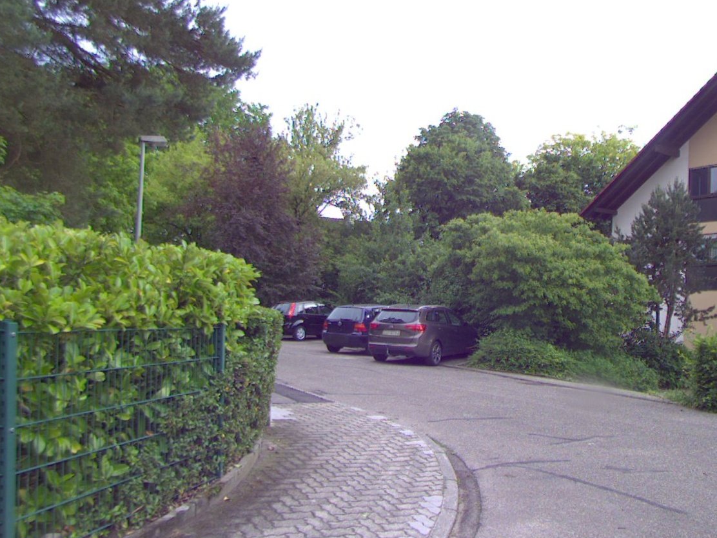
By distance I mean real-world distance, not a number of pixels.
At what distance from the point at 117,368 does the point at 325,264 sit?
2868 centimetres

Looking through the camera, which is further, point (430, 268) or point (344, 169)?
point (344, 169)

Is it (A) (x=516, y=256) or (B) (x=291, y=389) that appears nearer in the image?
(B) (x=291, y=389)

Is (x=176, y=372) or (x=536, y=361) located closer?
(x=176, y=372)

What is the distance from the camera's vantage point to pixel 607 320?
55.0 feet

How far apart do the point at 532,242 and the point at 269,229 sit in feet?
48.6

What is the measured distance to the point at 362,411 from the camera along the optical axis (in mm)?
8017

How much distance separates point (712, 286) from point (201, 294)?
25824 mm

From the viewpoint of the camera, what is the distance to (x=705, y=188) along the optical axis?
25571mm

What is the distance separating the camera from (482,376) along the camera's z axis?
12.7 meters

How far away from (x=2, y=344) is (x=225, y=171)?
90.2ft

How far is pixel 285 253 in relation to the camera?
29210mm

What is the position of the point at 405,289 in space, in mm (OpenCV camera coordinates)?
(1737, 741, 23143)

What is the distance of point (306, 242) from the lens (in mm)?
28874

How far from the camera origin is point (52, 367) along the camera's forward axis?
323 centimetres

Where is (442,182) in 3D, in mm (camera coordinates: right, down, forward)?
(4491, -4381, 33576)

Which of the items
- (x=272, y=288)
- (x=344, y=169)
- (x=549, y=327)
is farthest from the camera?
(x=344, y=169)

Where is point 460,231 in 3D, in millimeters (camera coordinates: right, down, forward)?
(3036, -1060, 18597)

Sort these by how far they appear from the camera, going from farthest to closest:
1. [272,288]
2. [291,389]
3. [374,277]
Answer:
[272,288] > [374,277] > [291,389]

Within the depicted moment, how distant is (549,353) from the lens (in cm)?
1570

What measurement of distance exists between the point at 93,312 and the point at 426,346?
12.6 metres

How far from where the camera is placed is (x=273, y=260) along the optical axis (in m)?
29.0

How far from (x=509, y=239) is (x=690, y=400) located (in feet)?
21.3
